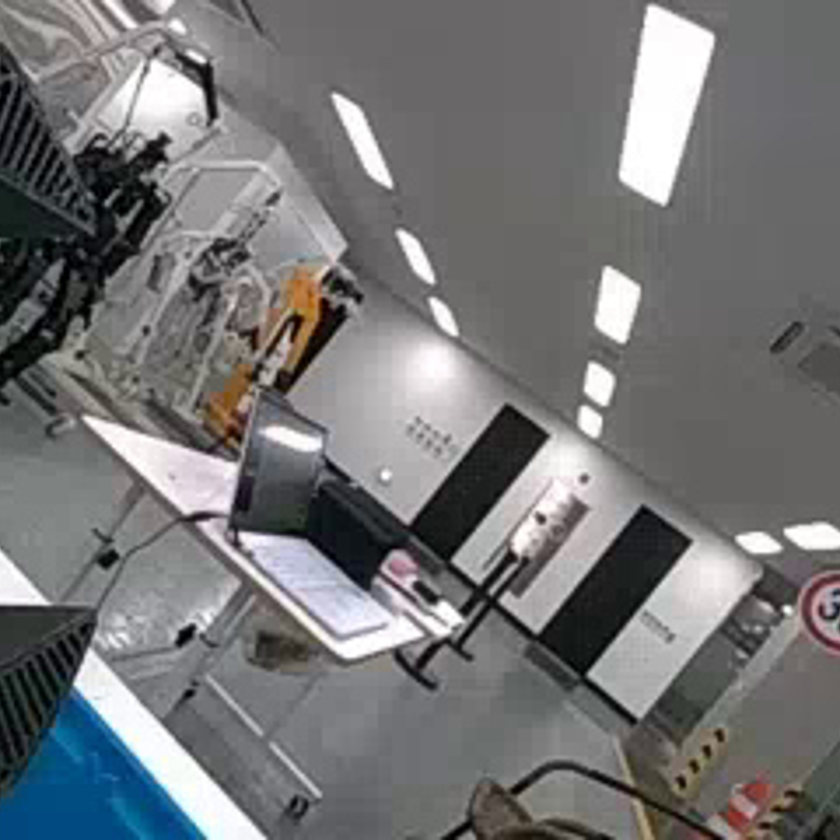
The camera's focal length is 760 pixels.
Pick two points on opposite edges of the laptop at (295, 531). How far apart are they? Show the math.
Real size ≈ 37.3 cm
Endpoints: (252, 408), (332, 635)
Apparent size = √((332 − 252)² + (635 − 408)²) = 241 px
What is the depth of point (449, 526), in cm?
836.4
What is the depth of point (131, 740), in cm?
42.7
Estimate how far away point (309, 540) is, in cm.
151.5
